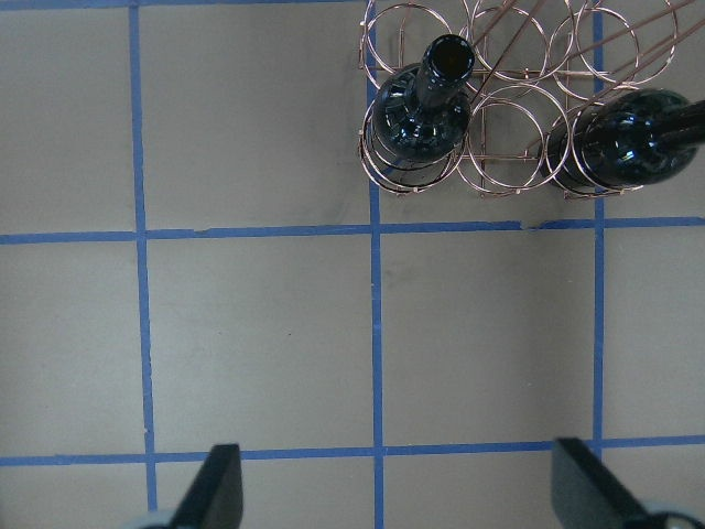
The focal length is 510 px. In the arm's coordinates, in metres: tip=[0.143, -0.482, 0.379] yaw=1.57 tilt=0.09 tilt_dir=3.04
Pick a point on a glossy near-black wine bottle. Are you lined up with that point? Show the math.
Glossy near-black wine bottle: at (642, 138)
Where the gripper would land: (364, 318)
Gap right in the picture ≈ 0.195 m
Gap up in the picture ≈ 0.144 m
Picture right, in the arm's axes = (cos(yaw), sin(yaw)) = (cos(1.57), sin(1.57)) = (0.001, 1.000)
Picture up, in the arm's axes = (-sin(yaw), cos(yaw)) = (-1.000, 0.001)
Move = gap right × picture right + gap up × picture up = 0.195 × (0.001, 1.000) + 0.144 × (-1.000, 0.001) = (-0.144, 0.195) m
New position = tip + move = (0.143, -0.482) + (-0.144, 0.195) = (-0.001, -0.287) m
Length of the move = √((-0.144)² + 0.195²) = 0.242 m
Lined up (within 0.02 m)? 0.242 ≥ 0.02, so no
